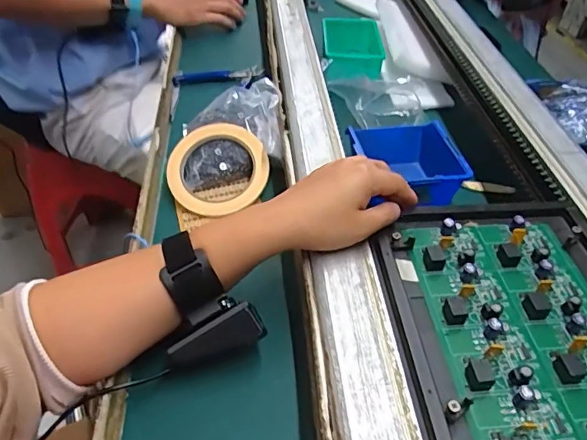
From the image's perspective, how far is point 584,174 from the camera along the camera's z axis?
46.7 centimetres

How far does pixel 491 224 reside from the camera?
43.0cm

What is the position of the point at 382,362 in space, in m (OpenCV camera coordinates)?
(0.058, 0.092, 0.313)

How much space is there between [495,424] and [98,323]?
272mm

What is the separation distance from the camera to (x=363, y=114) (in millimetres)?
725

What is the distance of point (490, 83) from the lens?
610mm

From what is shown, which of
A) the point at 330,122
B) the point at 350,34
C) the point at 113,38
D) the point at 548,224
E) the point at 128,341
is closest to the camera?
the point at 128,341

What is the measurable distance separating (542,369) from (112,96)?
75.3cm

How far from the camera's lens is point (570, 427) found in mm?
302

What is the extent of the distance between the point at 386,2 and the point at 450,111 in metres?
0.340

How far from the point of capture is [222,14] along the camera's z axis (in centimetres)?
81.4

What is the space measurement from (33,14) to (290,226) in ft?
1.902

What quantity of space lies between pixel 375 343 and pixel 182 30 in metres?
0.661

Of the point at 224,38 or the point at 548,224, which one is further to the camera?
the point at 224,38

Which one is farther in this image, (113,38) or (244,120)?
(113,38)

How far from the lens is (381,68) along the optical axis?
0.796 m

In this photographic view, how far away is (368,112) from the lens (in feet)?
2.438

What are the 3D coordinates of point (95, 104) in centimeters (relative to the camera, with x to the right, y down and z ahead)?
(-33.6, -19.5, 82.0)

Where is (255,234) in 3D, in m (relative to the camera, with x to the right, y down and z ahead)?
(-0.028, 0.011, 0.354)

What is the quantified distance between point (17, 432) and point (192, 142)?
315mm

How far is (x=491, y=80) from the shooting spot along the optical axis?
2.022 feet

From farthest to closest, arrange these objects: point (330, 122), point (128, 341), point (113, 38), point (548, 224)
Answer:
point (113, 38) > point (330, 122) > point (548, 224) > point (128, 341)

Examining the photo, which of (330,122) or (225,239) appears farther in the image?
(330,122)
